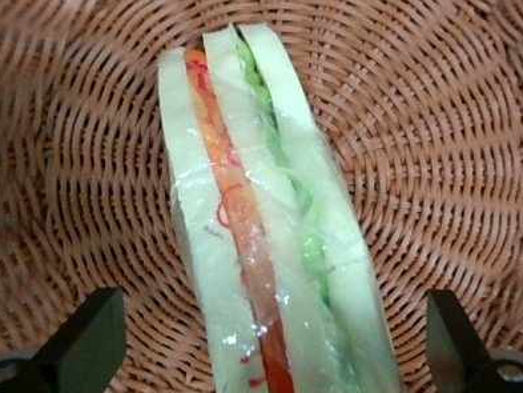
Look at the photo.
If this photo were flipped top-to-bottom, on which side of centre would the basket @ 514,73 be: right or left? right
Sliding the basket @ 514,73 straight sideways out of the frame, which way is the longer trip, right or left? left
